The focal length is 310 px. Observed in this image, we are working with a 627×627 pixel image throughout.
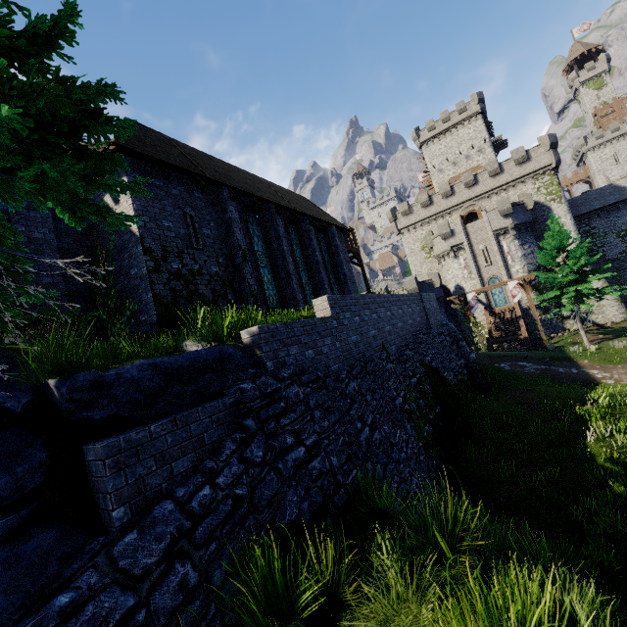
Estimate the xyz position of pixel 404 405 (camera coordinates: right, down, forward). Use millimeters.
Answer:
(3008, 3041, 10406)

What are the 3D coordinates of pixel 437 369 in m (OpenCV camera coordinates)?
(5.74, 2.61, 14.53)

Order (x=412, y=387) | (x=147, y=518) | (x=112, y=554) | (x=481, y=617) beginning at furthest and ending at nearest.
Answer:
1. (x=412, y=387)
2. (x=147, y=518)
3. (x=112, y=554)
4. (x=481, y=617)

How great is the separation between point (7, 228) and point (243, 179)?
39.1ft

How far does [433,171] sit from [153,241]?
187 ft

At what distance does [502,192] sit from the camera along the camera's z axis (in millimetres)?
40938

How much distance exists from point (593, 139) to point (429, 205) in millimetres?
53182

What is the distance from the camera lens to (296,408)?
245 inches

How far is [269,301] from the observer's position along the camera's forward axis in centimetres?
1398

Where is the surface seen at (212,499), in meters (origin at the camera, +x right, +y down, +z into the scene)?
(-1.35, 2.48, 4.18)

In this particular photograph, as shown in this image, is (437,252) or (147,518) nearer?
(147,518)

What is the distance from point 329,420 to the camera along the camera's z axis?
273 inches

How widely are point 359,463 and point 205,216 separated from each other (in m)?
10.2

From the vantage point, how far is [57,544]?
336 centimetres

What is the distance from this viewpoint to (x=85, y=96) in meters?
4.08

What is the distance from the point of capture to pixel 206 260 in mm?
11609

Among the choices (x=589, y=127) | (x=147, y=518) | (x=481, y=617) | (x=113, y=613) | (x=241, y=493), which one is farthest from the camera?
(x=589, y=127)

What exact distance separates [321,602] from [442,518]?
181cm

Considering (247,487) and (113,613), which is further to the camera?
(247,487)

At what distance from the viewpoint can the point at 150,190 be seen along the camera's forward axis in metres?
10.5

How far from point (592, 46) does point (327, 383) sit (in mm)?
105419

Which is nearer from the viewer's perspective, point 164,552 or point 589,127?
point 164,552

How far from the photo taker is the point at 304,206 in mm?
19516
